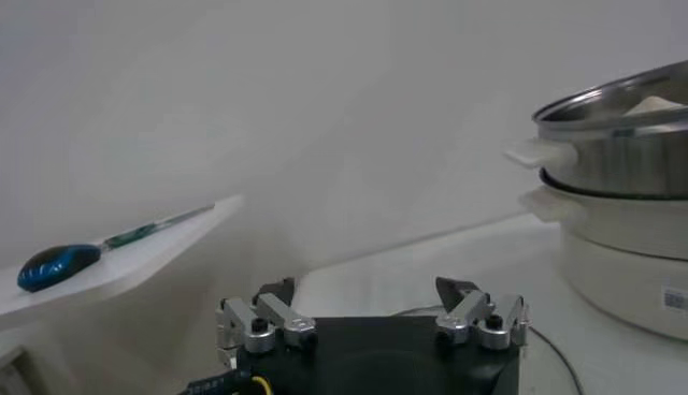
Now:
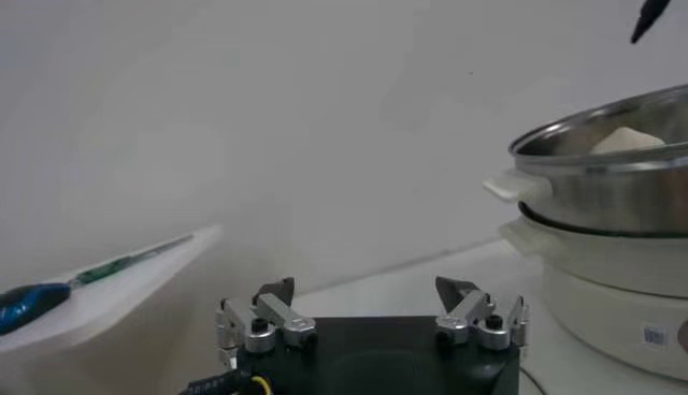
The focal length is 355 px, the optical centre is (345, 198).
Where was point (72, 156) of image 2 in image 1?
[96, 128]
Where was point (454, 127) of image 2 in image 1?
[473, 100]
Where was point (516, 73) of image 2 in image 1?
[540, 44]
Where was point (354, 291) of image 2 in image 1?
[369, 264]
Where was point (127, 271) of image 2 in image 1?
[151, 237]
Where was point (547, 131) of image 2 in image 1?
[574, 101]
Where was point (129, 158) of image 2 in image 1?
[150, 130]
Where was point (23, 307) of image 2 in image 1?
[59, 265]
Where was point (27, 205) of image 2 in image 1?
[54, 176]
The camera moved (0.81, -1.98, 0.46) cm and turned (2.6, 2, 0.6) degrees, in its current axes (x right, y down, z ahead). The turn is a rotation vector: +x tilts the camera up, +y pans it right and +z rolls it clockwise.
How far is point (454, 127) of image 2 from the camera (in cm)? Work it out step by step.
In image 1: (473, 100)
Lens distortion: small
Corrected for the turn = (473, 100) rotated by (-2.6, -2, -0.6) degrees = (457, 117)
Parallax in y = 117 - 127 = -10 px
Pixels from centre = 117 - 198 = -81 px
Depth = (focal length * move down - pixels from centre * move ahead) / parallax = (355 * (-1.98) - (-81) * 0.46) / (-10) = (-702.9 - (-37.26)) / (-10) = -665.64 / (-10) = 66.6 cm
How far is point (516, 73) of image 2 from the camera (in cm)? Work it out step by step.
In image 1: (540, 44)
Lens distortion: small
Corrected for the turn = (540, 44) rotated by (-2.6, -2, -0.6) degrees = (519, 63)
Parallax in y = 63 - 73 = -10 px
Pixels from centre = 63 - 198 = -135 px
Depth = (focal length * move down - pixels from centre * move ahead) / parallax = (355 * (-1.98) - (-135) * 0.46) / (-10) = (-702.9 - (-62.1)) / (-10) = -640.8 / (-10) = 64.1 cm
